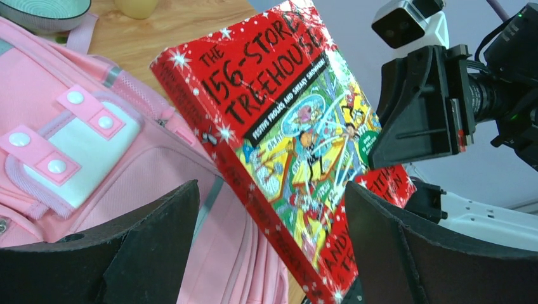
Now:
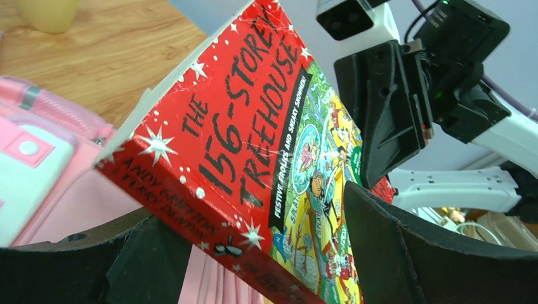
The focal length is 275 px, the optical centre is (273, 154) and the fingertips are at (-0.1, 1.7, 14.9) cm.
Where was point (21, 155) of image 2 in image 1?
[99, 128]
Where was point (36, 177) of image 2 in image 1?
[108, 148]
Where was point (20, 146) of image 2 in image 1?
[99, 120]
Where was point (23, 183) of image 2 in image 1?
[97, 152]
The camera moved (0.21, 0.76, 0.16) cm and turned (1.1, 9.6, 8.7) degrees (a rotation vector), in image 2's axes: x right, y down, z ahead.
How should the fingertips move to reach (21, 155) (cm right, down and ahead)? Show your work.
Same point in image 1: (99, 128)
Lens distortion: small
Without the rotation = (99, 128) rotated by (-1.1, -9.6, -8.7) degrees = (24, 164)
Disparity in y = 164 - 155 = 9 px, too small to triangulate
Depth by eye ≈ 23.2 cm
Right of the camera ≈ -21.6 cm
Down from the camera ≈ 0.1 cm
Offset = (right, down, depth) - fingertips = (-21.6, 0.1, 23.2) - (-0.1, 1.7, 14.9) = (-21.5, -1.6, 8.3) cm
Between the fingers? no
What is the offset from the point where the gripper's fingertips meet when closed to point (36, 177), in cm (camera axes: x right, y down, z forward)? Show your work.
Same point in image 1: (108, 148)
Lens distortion: small
Without the rotation = (108, 148) rotated by (-1.1, -9.6, -8.7) degrees = (39, 185)
Disparity in y = 185 - 177 = 8 px, too small to triangulate
Depth by eye ≈ 23.2 cm
Right of the camera ≈ -20.3 cm
Down from the camera ≈ 1.9 cm
Offset = (right, down, depth) - fingertips = (-20.3, 1.9, 23.2) - (-0.1, 1.7, 14.9) = (-20.2, 0.2, 8.3) cm
Between the fingers? no
